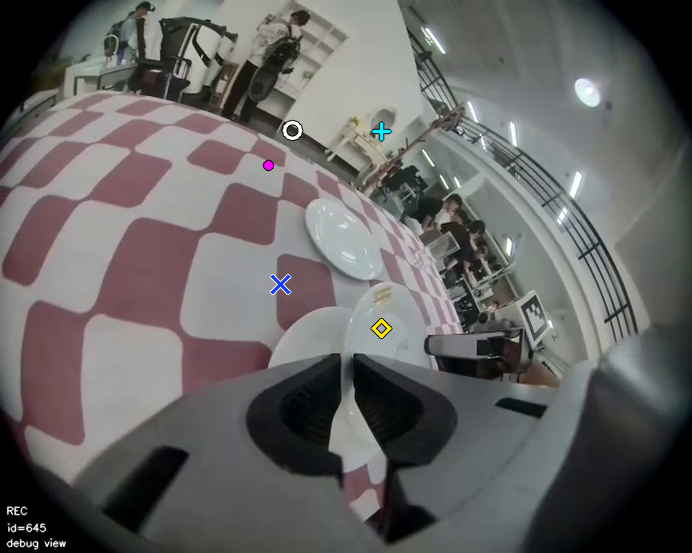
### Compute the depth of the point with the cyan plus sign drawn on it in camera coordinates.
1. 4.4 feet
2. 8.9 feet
2

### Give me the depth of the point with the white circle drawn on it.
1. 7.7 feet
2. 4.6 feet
1

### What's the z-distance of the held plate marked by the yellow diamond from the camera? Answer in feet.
0.5 feet.

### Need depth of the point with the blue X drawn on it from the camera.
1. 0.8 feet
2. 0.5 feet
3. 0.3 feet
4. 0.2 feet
2

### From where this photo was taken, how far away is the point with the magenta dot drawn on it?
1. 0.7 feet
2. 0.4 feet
1

